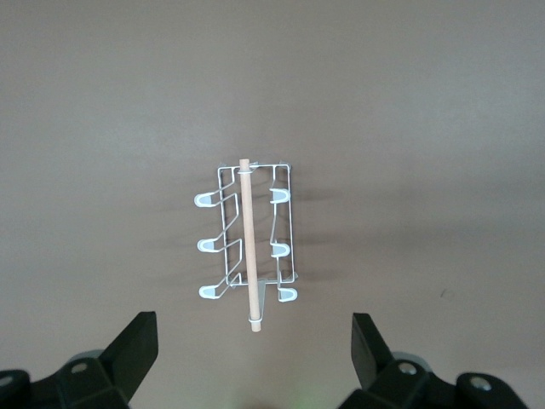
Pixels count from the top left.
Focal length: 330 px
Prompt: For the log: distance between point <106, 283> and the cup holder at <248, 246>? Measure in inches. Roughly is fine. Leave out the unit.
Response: 15

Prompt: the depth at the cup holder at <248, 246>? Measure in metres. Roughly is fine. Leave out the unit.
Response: 0.46

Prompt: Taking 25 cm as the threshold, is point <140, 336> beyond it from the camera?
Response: no

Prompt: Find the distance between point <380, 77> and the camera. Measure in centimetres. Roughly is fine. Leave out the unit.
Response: 59

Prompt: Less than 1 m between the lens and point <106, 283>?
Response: yes

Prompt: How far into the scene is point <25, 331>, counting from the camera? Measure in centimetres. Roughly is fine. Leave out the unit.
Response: 67

